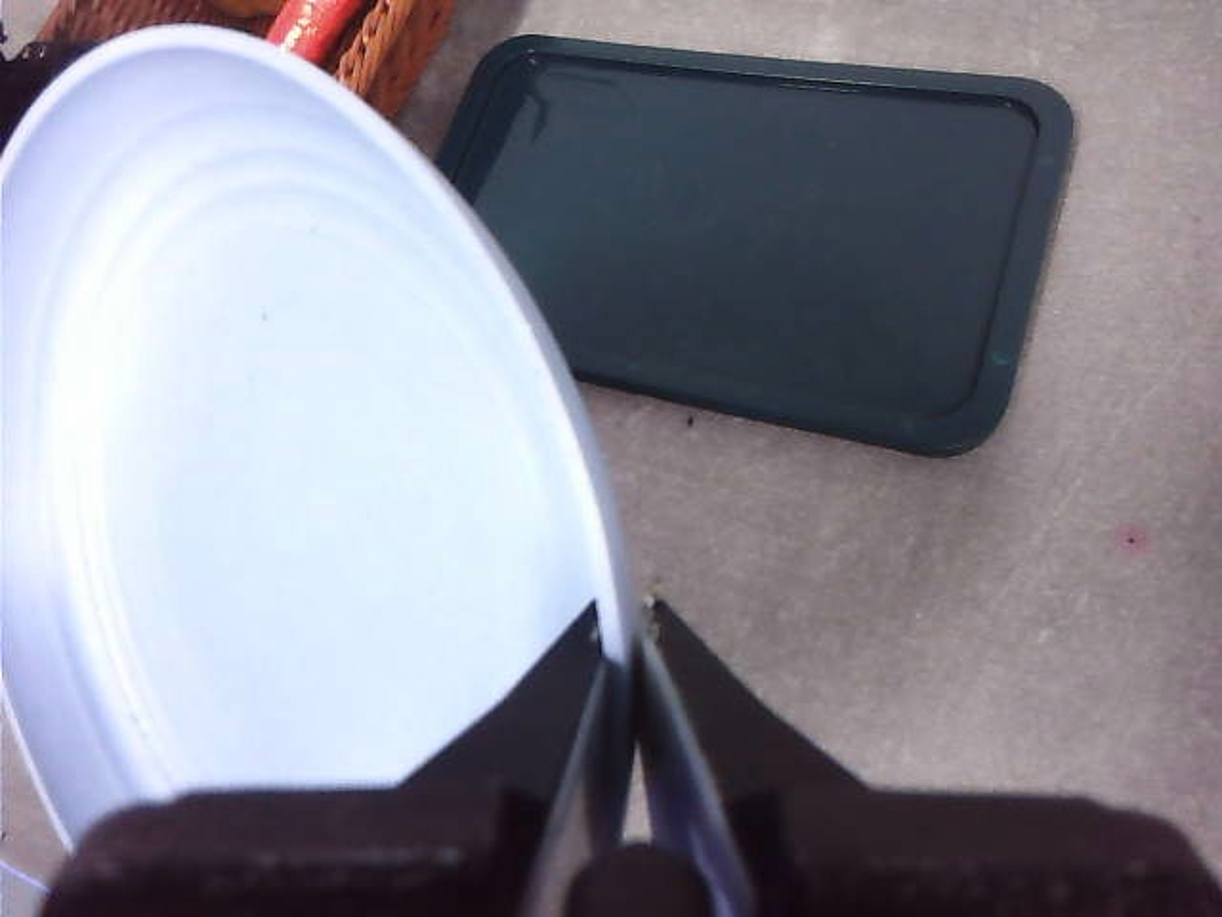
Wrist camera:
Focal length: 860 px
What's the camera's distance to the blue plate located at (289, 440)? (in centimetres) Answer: 17.5 centimetres
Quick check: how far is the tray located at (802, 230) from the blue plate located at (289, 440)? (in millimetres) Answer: 250 millimetres
